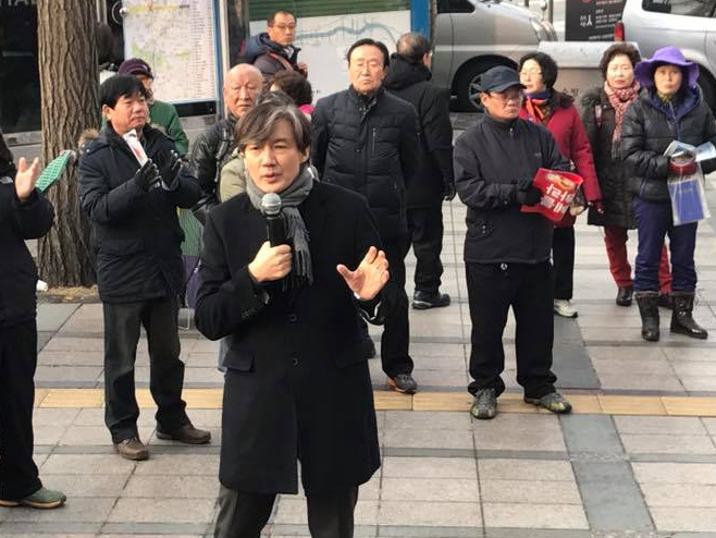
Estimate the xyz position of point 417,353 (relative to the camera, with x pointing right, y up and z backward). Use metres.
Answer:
(0.34, -0.48, -8.90)

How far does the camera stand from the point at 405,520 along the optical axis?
6.37 m

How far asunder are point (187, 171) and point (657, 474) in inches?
97.9

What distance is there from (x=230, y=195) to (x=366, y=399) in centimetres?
240

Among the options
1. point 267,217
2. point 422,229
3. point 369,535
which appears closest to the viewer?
point 267,217

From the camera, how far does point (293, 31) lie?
1002 cm

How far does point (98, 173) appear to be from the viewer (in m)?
6.78

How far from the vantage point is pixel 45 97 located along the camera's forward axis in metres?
9.85

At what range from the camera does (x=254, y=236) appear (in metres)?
4.59

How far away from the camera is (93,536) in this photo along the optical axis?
245 inches

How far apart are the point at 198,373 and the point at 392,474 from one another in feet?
6.23

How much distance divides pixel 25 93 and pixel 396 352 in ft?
16.5

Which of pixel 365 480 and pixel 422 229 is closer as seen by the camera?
pixel 365 480

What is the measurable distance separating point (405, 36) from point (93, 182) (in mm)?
2744

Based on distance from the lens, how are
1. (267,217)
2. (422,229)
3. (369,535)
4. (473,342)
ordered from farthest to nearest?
(422,229), (473,342), (369,535), (267,217)

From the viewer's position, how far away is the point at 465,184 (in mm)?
7547

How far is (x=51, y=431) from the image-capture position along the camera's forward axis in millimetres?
7516

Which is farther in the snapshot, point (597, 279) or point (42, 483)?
point (597, 279)

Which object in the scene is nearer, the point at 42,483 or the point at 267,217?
the point at 267,217

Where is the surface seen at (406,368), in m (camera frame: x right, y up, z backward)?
(0.25, -0.52, -8.16)

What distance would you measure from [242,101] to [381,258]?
9.28ft

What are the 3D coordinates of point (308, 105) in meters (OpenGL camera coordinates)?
(-0.25, 0.83, -7.81)

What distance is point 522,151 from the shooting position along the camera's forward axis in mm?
7485
